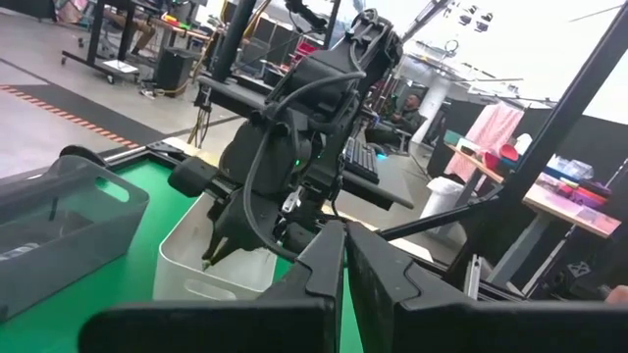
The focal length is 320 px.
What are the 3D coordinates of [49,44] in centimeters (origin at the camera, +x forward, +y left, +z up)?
(393.7, 334.4, 168.8)

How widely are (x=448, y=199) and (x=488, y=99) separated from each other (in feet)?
5.805

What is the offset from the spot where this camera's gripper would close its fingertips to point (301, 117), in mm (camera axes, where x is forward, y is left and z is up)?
(190, 24, 78)

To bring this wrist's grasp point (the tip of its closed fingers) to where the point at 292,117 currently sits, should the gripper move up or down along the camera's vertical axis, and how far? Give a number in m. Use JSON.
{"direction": "up", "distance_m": 0.073}

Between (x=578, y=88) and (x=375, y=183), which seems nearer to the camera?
(x=578, y=88)

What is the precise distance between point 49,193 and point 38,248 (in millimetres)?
185

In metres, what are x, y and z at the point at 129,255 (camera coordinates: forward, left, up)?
(0.422, 0.251, -0.102)

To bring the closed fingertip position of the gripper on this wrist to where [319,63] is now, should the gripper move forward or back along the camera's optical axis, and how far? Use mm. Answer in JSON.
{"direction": "forward", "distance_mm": 230}

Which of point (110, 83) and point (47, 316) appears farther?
point (110, 83)

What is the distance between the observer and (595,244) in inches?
81.74

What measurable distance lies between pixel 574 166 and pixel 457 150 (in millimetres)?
1072

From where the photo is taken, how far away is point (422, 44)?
4.237 metres

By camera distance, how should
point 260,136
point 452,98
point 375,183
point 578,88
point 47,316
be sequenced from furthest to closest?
1. point 452,98
2. point 375,183
3. point 578,88
4. point 47,316
5. point 260,136

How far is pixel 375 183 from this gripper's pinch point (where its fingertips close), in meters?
0.908

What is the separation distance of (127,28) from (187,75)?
2.708ft

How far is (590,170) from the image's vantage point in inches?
90.30

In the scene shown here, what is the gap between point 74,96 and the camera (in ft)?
9.496

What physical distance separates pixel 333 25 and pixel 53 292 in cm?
87.2

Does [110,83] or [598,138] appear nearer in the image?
[598,138]

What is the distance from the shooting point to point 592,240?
6.884 ft

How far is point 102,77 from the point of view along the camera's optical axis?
3639 millimetres

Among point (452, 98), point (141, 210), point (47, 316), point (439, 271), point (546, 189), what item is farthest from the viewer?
point (452, 98)

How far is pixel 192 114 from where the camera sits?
150.10 inches

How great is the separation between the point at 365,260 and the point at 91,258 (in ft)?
1.292

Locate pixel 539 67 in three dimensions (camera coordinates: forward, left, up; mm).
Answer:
(3684, -2606, 1316)

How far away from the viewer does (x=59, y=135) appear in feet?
7.260

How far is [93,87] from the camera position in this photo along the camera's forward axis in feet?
10.789
